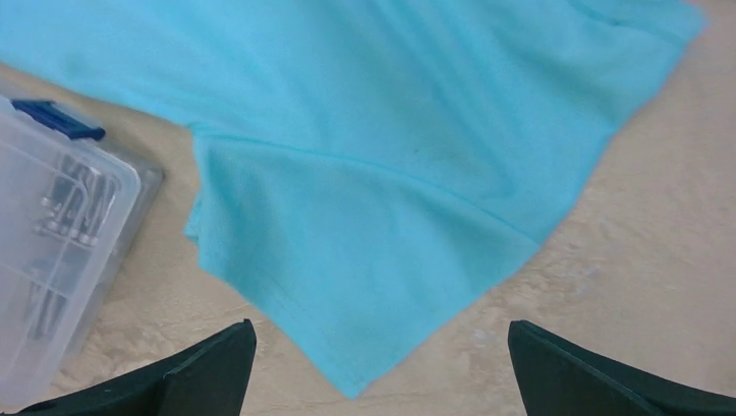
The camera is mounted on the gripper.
the spot at column 184, row 111 depth (from camera) = 22cm
the spot at column 368, row 147 depth (from camera) = 22cm
the spot at column 83, row 346 depth (from camera) = 26cm
the spot at column 364, row 122 depth (from camera) = 22cm
the spot at column 1, row 132 depth (from camera) = 19cm
the spot at column 577, row 67 depth (from camera) = 21cm
the spot at column 301, row 65 z-depth = 21cm
